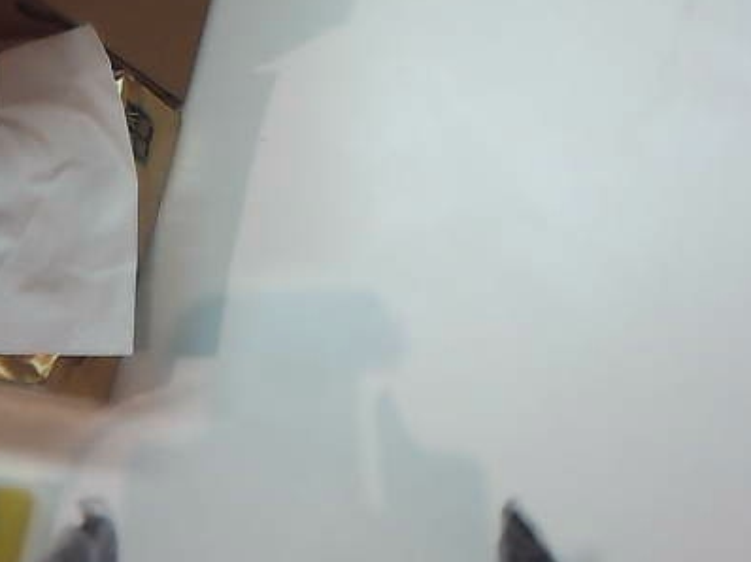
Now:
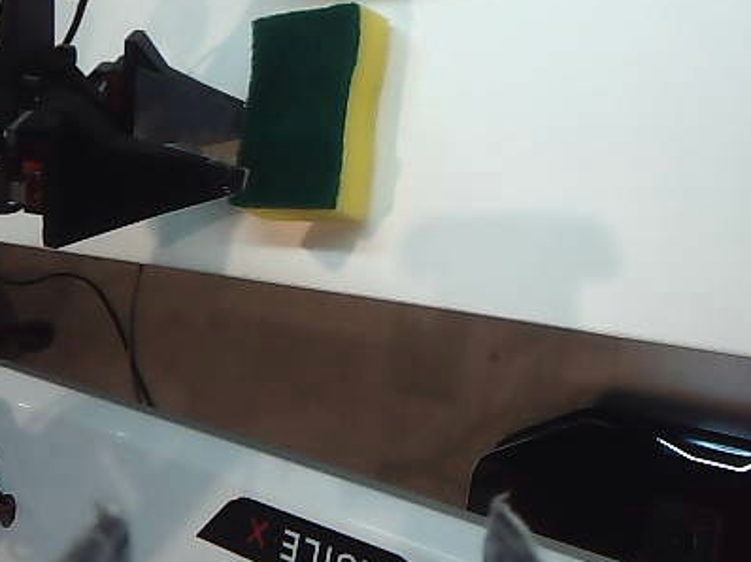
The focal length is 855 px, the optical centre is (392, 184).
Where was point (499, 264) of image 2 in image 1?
out of view
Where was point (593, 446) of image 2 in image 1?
out of view
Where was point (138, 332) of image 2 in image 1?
out of view
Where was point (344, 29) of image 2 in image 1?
out of view
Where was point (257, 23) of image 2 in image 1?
out of view
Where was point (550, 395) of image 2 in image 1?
out of view
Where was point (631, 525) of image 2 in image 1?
out of view
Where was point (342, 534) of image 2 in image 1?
out of view
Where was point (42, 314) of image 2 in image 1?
out of view
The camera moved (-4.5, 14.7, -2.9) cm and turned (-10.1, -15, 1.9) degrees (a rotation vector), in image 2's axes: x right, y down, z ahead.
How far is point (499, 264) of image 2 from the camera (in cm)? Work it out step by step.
Match in image 1: out of view, so can't triangulate
Depth ~ 37.5 cm
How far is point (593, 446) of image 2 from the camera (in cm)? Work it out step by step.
Match in image 1: out of view, so can't triangulate
Depth ~ 103.1 cm
